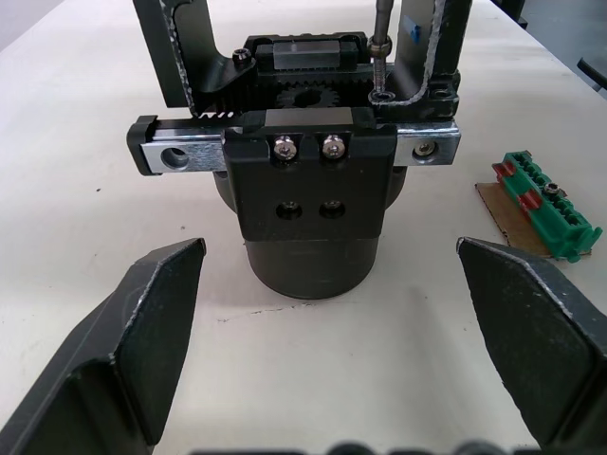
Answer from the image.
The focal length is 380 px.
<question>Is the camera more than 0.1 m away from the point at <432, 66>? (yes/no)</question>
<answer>no</answer>
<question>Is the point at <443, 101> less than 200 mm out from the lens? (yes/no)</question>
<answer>yes</answer>
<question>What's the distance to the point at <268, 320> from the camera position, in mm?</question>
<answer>120 mm</answer>
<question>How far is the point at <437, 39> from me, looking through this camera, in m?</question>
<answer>0.073 m</answer>
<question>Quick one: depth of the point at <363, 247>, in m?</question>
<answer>0.111 m</answer>
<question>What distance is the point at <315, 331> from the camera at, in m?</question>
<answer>0.117 m</answer>
